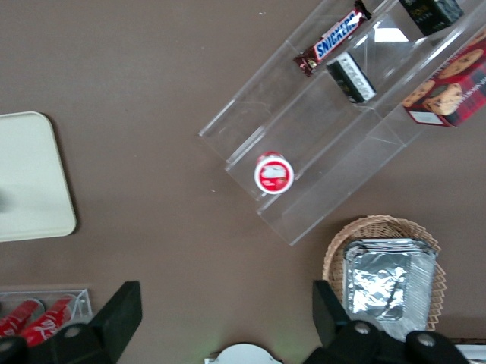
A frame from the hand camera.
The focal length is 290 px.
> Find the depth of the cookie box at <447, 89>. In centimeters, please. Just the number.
33.6
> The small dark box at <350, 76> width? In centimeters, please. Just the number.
3.9
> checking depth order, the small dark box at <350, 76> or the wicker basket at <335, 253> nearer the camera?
small dark box
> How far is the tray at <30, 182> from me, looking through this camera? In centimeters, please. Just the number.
61.2
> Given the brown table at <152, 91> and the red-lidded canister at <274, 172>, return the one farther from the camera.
brown table
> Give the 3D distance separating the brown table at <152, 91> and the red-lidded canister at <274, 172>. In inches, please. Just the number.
12.3
